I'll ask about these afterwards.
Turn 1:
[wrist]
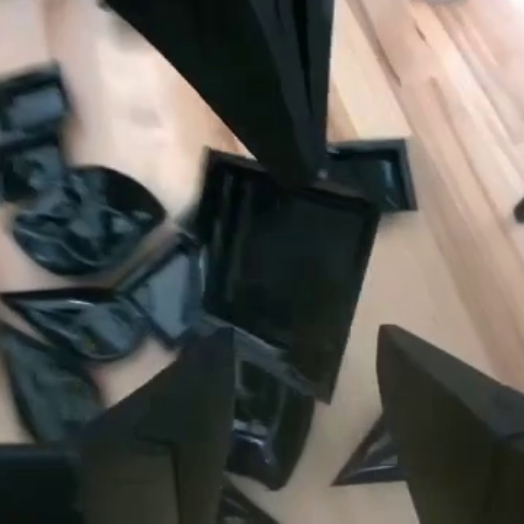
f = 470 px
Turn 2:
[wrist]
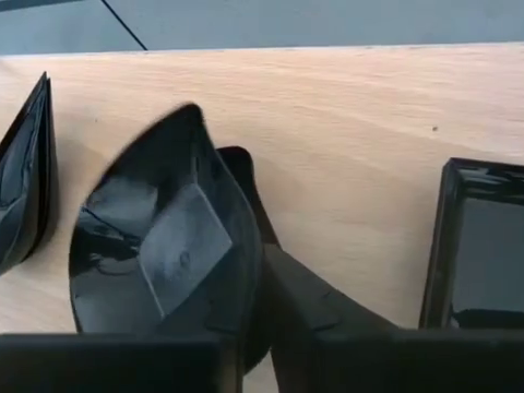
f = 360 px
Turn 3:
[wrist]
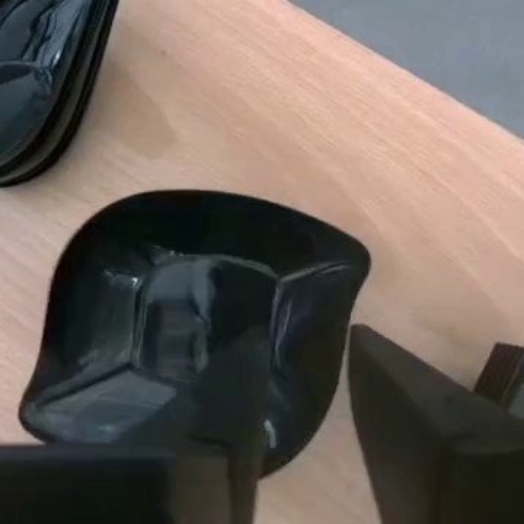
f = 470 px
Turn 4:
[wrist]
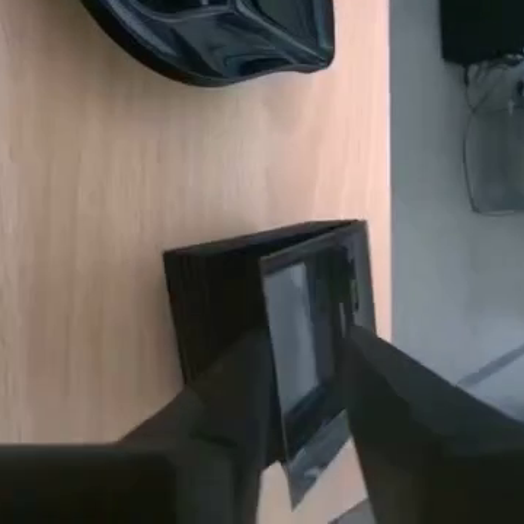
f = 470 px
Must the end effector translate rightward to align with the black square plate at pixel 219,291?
No

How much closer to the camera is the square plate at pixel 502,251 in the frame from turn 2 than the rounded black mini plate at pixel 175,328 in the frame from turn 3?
3.3 centimeters

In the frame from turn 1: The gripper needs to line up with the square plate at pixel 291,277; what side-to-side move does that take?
Left: 0.3 centimeters

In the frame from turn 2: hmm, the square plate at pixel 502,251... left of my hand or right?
Right

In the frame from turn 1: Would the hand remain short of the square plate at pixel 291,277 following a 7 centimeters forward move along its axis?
No

